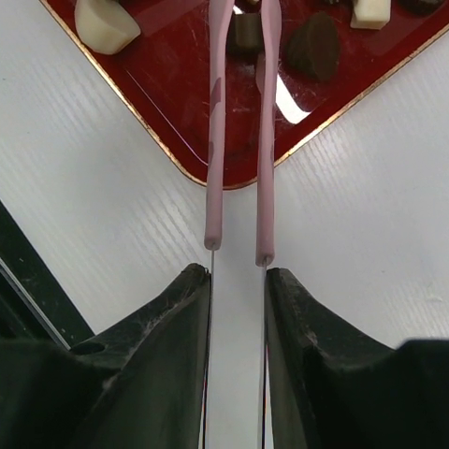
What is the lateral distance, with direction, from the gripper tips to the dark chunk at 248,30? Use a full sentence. The TCP must translate sideways to align with the dark chunk at 248,30, by 0.4 cm right.
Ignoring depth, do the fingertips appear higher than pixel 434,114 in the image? No.
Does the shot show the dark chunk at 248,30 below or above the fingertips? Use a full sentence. The dark chunk at 248,30 appears above the fingertips in the shot.
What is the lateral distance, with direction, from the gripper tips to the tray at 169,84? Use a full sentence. The TCP must translate sideways to align with the tray at 169,84, by 3.7 cm left.
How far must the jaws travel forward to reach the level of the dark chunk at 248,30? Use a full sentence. The approach-axis offset between the TCP and the dark chunk at 248,30 is 10.0 cm.
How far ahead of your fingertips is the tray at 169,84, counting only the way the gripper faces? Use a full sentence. To be level with the tray at 169,84, the gripper must still advance 10.7 cm.
